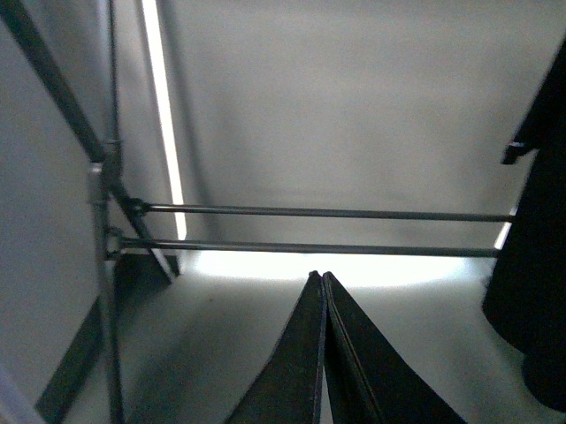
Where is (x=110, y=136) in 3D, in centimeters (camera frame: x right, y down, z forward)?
(-44.2, -20.7, 89.8)

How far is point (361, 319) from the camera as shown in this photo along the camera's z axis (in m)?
0.078

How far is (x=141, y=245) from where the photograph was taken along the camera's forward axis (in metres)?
0.929

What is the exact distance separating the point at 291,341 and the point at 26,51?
751mm

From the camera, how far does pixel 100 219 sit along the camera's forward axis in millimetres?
874

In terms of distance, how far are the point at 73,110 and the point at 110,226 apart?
303 millimetres

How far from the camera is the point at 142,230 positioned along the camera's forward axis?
1.147m

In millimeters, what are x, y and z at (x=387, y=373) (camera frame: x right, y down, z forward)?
(19, 28, 64)

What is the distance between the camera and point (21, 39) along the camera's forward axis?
22.73 inches

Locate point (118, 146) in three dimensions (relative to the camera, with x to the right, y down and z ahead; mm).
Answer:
(-428, -187, 919)

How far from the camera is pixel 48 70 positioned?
0.640 metres

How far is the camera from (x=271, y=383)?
0.205 ft

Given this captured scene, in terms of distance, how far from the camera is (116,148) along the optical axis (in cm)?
91.4

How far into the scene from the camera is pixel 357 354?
0.068 metres
